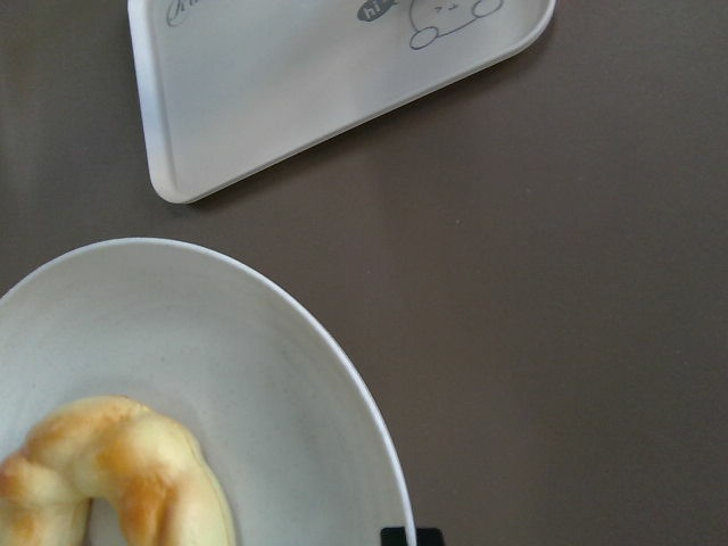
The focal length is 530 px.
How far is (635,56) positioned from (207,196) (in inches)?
11.42

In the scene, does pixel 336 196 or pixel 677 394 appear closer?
pixel 677 394

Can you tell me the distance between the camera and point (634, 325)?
0.853 ft

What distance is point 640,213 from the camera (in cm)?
26.5

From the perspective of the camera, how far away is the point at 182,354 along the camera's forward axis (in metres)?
0.201

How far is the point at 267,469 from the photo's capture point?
0.189m

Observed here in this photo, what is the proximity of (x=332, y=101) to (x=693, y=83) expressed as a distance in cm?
20.7

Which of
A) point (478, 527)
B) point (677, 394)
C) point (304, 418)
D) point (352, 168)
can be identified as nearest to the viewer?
point (304, 418)

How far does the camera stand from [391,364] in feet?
1.023

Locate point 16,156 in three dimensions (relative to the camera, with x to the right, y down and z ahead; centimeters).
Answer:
(-33.5, -11.1, 50.4)

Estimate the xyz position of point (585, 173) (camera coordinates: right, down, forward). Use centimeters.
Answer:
(11.6, -5.2, 27.9)

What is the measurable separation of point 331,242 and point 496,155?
0.115m

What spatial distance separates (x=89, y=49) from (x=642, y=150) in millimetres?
466

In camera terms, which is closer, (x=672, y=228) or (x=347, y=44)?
(x=672, y=228)

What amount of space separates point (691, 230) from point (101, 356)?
271mm

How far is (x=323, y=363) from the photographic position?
17.9 cm

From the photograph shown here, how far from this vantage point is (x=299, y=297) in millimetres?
346

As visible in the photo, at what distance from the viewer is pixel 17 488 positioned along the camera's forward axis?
18.7cm

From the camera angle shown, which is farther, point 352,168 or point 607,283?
point 352,168

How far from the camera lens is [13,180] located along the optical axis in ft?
1.645

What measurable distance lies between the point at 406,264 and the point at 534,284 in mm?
75

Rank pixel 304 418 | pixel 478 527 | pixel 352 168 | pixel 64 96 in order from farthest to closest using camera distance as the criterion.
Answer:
1. pixel 64 96
2. pixel 352 168
3. pixel 478 527
4. pixel 304 418

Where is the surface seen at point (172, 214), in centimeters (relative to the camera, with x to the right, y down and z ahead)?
(-14.9, -4.4, 40.5)
